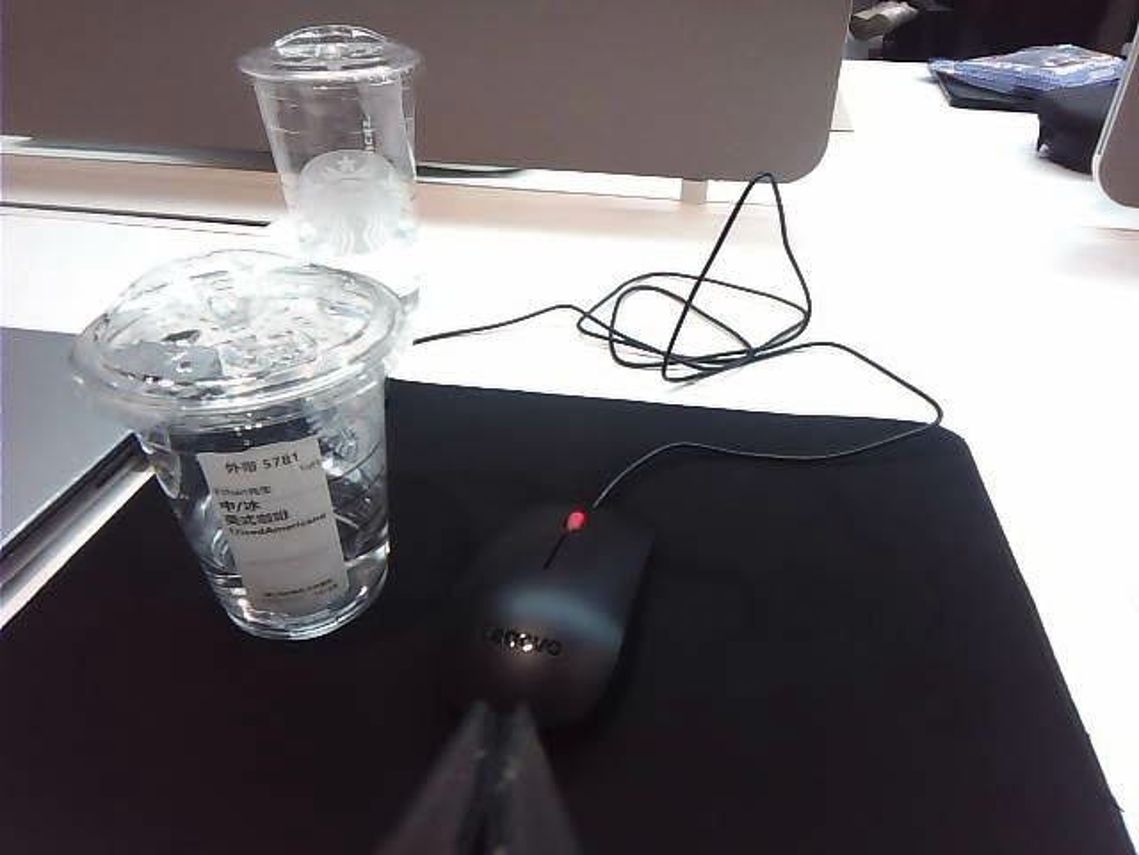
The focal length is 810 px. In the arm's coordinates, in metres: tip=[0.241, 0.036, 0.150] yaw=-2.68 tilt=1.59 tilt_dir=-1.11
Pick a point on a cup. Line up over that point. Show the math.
Cup: at (242, 364)
Spot straight below the gripper: below the image
Offset right in the image ≈ -0.088 m
Offset up in the image ≈ 0.138 m
Image right, in the arm's axes = (cos(yaw), sin(yaw)) = (cos(-2.68), sin(-2.68)) = (-0.895, -0.445)
Image up, in the arm's axes = (-sin(yaw), cos(yaw)) = (0.445, -0.895)
Move = offset right · image right + offset up · image up = -0.088 · (-0.895, -0.445) + 0.138 · (0.445, -0.895) = (0.140, -0.084) m
Target = tip + move = (0.241, 0.036) + (0.140, -0.084) = (0.381, -0.048) m
Distance to move = √(0.140² + (-0.084)²) = 0.163 m
Lined up to begin with (within 0.02 m)? 0.163 ≥ 0.02, so no
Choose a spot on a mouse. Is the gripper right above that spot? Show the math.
Mouse: at (547, 592)
Spot straight below the gripper: below the image
Offset right in the image ≈ -0.003 m
Offset up in the image ≈ 0.132 m
Image right, in the arm's axes = (cos(yaw), sin(yaw)) = (cos(-2.68), sin(-2.68)) = (-0.895, -0.445)
Image up, in the arm's axes = (-sin(yaw), cos(yaw)) = (0.445, -0.895)
Move = offset right · image right + offset up · image up = -0.003 · (-0.895, -0.445) + 0.132 · (0.445, -0.895) = (0.061, -0.117) m
Target = tip + move = (0.241, 0.036) + (0.061, -0.117) = (0.302, -0.081) m
Distance to move = √(0.061² + (-0.117)²) = 0.132 m
Lined up (within 0.02 m)? 0.132 ≥ 0.02, so no
